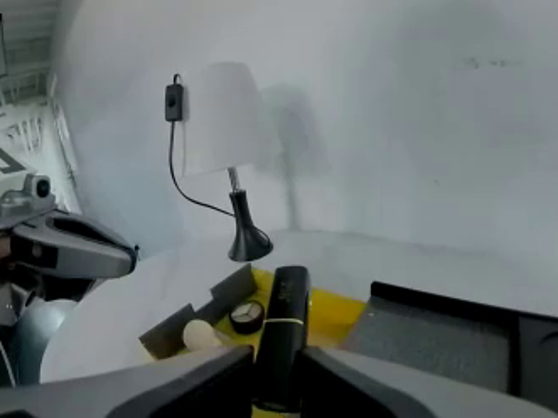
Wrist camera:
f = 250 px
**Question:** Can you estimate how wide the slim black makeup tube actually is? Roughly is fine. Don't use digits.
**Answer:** two centimetres

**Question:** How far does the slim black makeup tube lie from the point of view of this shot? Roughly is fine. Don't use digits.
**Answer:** thirteen centimetres

